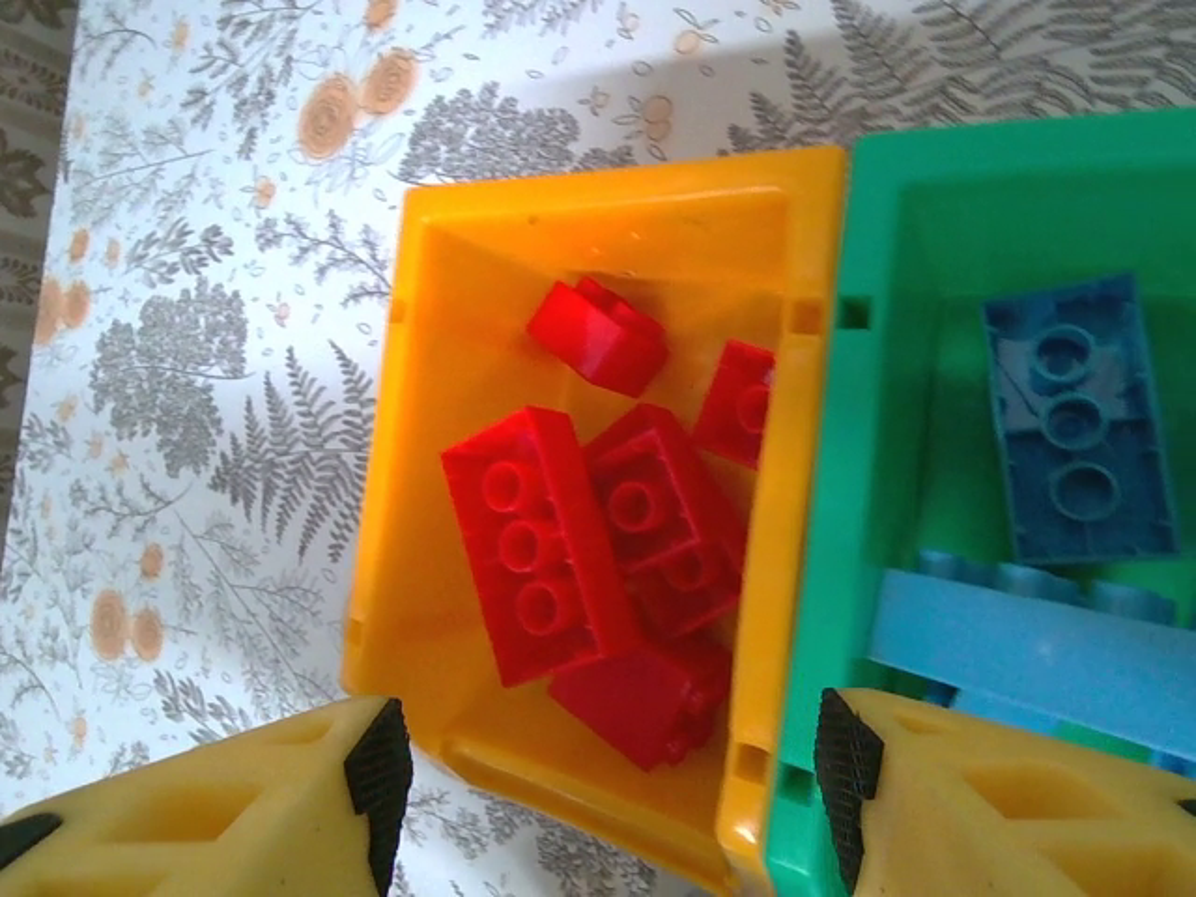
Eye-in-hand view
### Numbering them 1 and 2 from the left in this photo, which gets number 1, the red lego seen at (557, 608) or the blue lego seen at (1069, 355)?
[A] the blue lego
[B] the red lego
B

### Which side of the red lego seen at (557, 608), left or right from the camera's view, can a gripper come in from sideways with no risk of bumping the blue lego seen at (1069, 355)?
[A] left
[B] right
A

